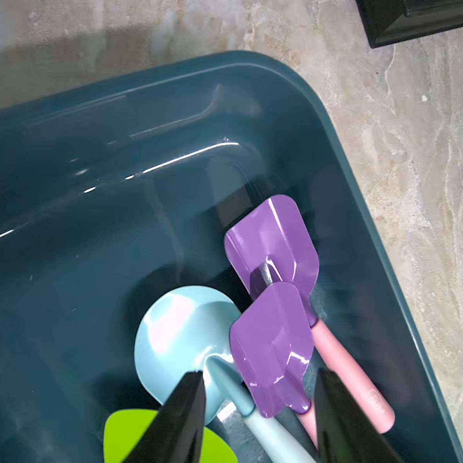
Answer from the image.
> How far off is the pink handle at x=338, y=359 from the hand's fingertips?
approx. 14.2cm
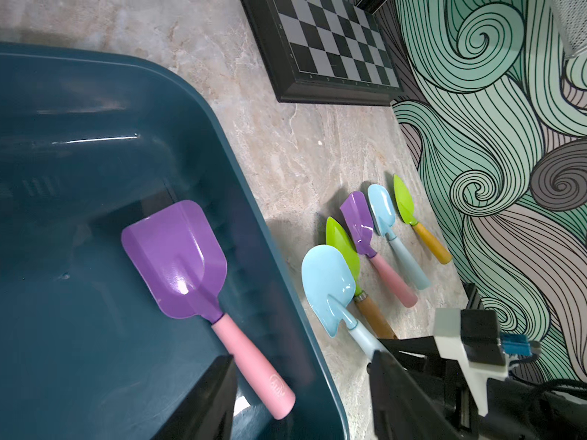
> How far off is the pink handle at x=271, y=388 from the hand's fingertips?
approx. 15.5cm
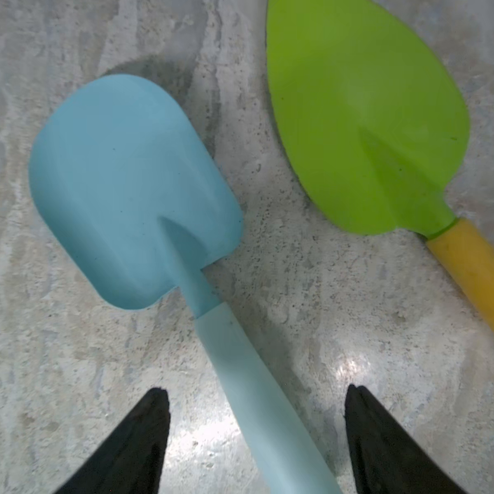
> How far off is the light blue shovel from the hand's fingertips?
approx. 8.9cm
